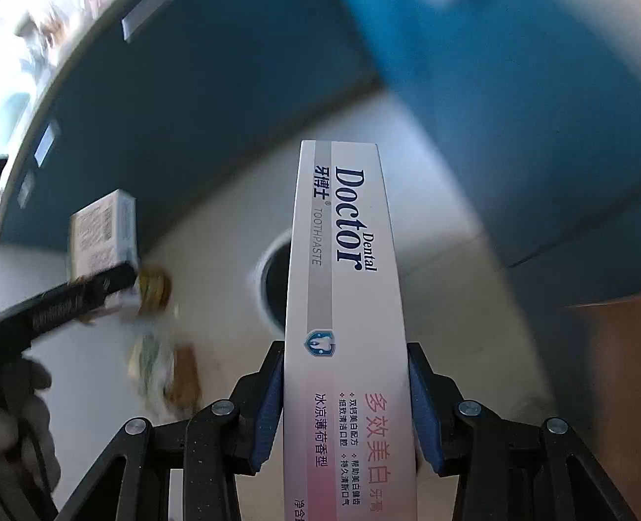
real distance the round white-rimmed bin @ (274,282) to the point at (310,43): 58 centimeters
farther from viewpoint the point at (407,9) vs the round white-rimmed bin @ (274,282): The round white-rimmed bin @ (274,282)
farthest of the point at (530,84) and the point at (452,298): The point at (452,298)
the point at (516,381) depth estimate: 59 centimeters
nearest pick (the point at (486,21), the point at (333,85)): The point at (486,21)
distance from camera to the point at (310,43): 62 centimeters
